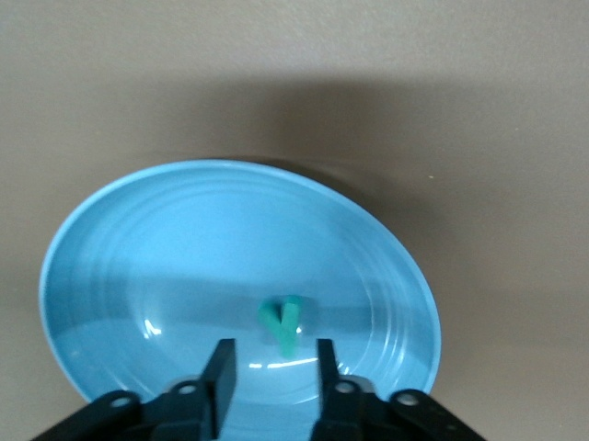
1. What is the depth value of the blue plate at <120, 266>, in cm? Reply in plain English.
Looking through the camera, the blue plate at <120, 266> is about 17.8 centimeters away.
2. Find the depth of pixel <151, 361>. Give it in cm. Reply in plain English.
The scene depth at pixel <151, 361> is 20.6 centimeters.
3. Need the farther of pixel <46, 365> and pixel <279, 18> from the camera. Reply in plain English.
Between pixel <46, 365> and pixel <279, 18>, the greater distance from the camera belongs to pixel <46, 365>.
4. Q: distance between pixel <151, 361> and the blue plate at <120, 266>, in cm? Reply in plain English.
The blue plate at <120, 266> lies at a distance from pixel <151, 361> of about 6.5 centimeters.
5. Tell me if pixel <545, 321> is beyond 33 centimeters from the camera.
No.
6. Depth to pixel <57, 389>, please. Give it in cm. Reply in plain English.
From the lens, pixel <57, 389> is about 23.8 centimeters away.
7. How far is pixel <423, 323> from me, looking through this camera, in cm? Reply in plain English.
From the lens, pixel <423, 323> is about 16.6 centimeters away.
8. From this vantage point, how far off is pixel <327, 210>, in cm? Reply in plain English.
Pixel <327, 210> sits 15.4 centimeters from the camera.
